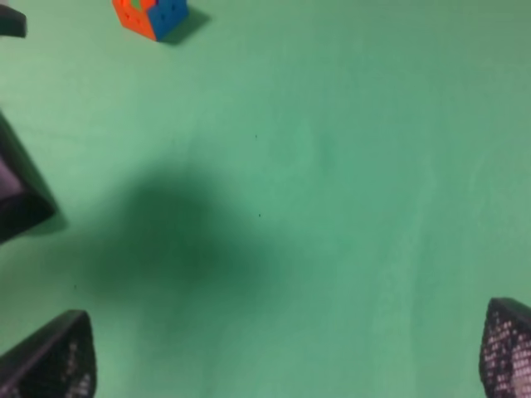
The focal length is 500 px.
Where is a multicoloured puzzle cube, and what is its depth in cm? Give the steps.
Pixel: (152, 16)
Opposite edges: (119, 20), (182, 20)
Apparent size = 182 - 119 = 63 px
Actual size ≈ 6.9 cm
Distance = focal length · actual size / apparent size = 500 · 6.9 / 63 = 54.8 cm
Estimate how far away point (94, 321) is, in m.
0.376
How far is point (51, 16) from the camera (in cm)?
59.9
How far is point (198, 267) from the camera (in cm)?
39.3
